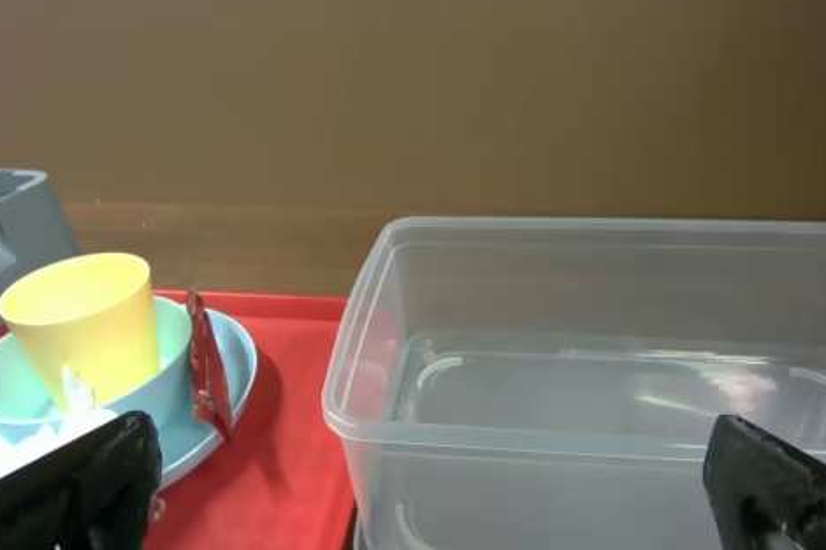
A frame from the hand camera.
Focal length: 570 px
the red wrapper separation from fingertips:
253 mm
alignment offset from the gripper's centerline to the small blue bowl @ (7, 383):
left 242 mm, down 140 mm
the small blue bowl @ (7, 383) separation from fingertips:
333 mm
